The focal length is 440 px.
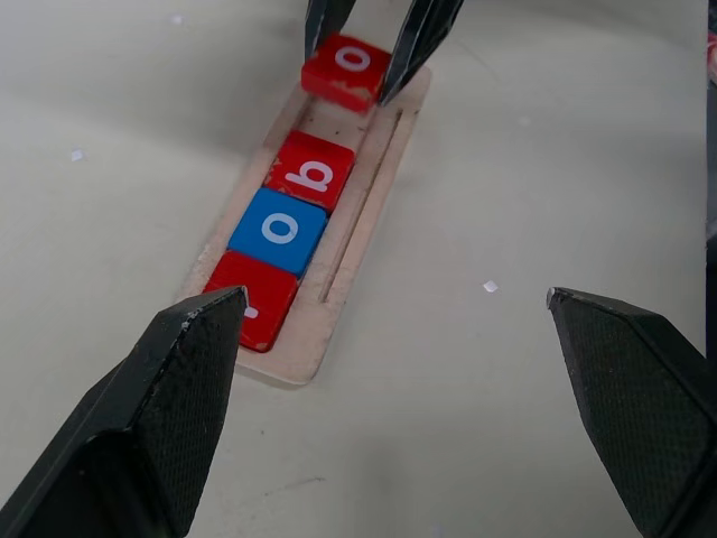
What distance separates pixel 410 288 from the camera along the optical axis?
0.181 meters

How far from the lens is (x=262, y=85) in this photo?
21.3 centimetres

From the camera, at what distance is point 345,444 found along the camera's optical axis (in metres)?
0.156

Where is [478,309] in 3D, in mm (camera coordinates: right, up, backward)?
(49, -16, -180)

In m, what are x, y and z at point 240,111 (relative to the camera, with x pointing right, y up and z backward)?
(-0.055, 0.075, -0.207)

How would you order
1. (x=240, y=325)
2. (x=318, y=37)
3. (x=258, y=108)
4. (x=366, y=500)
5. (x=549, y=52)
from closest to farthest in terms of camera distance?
(x=240, y=325) → (x=366, y=500) → (x=318, y=37) → (x=258, y=108) → (x=549, y=52)

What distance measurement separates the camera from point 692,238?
0.204 meters

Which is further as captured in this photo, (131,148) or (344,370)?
(131,148)

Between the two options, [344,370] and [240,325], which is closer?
[240,325]

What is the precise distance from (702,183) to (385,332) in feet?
0.592

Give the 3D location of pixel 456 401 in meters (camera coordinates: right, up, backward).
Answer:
(0.037, -0.049, -0.165)

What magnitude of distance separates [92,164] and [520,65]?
0.217 metres

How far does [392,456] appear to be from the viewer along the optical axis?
0.155 m

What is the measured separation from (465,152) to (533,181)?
3.5 cm

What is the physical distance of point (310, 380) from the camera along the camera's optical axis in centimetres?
16.1

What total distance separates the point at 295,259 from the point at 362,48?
3.53 inches

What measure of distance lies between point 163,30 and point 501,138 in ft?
0.582

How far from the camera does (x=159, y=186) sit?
7.41 inches

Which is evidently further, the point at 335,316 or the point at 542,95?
the point at 542,95

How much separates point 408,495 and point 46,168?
19.6 cm

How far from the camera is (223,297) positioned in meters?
0.089

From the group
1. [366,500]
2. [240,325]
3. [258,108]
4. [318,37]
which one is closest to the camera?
[240,325]

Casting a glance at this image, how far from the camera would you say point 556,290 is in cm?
9.9
